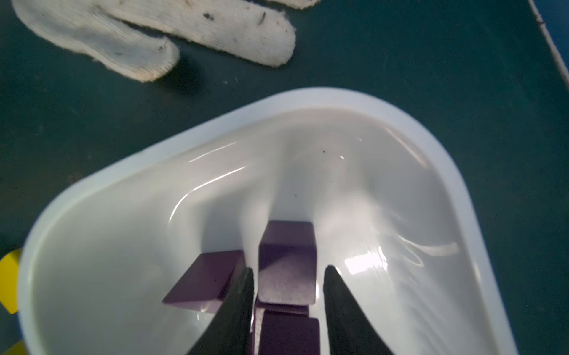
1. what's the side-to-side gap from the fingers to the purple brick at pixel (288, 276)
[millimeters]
1 millimeter to the right
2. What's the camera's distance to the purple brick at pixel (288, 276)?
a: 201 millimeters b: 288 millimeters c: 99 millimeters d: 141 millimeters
c
